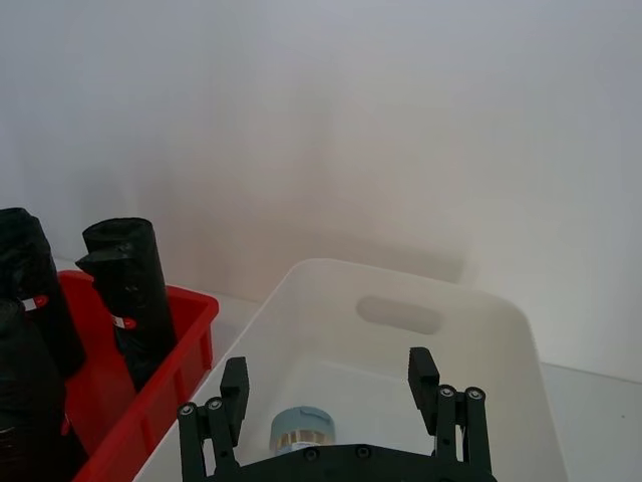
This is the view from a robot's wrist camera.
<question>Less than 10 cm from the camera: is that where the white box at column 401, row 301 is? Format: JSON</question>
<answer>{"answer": false}</answer>
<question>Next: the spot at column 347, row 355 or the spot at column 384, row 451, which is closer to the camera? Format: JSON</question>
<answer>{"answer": "spot at column 384, row 451"}</answer>
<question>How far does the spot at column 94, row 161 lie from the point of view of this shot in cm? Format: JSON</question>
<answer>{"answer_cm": 45.0}</answer>
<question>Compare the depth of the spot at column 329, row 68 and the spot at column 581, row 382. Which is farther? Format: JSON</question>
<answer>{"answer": "spot at column 581, row 382"}</answer>
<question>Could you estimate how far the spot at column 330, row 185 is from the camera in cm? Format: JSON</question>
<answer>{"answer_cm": 38.9}</answer>
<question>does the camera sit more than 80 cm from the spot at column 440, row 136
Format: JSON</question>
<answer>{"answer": false}</answer>
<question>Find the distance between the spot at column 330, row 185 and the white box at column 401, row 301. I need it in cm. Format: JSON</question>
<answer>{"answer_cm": 13.1}</answer>
